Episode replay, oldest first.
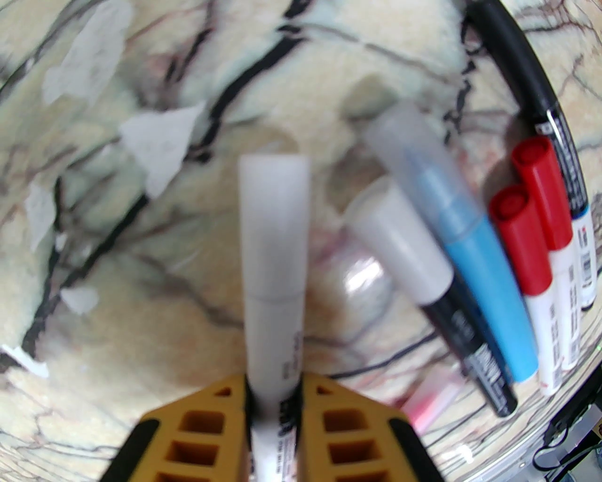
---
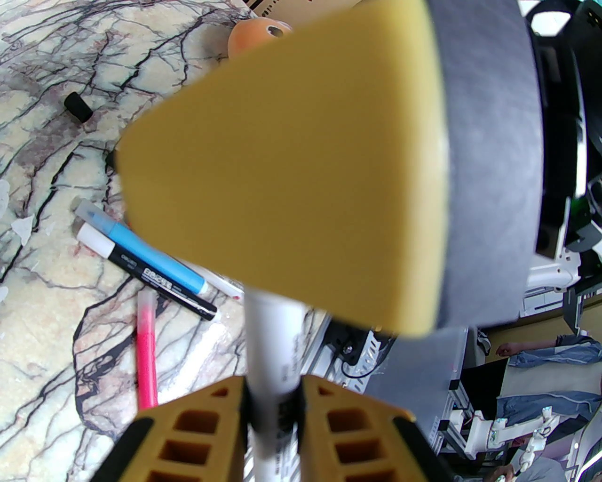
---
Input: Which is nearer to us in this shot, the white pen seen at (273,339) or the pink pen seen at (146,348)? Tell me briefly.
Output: Going with the white pen.
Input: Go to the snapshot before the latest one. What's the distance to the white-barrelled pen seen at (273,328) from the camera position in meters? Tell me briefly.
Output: Estimated at 0.071 metres.
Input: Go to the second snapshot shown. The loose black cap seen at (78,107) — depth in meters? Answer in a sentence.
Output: It's 0.224 metres away.
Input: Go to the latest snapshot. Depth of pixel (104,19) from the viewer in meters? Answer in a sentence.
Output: Pixel (104,19) sits about 0.265 metres away.
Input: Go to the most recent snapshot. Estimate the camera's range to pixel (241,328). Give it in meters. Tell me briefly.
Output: Roughly 0.296 metres.
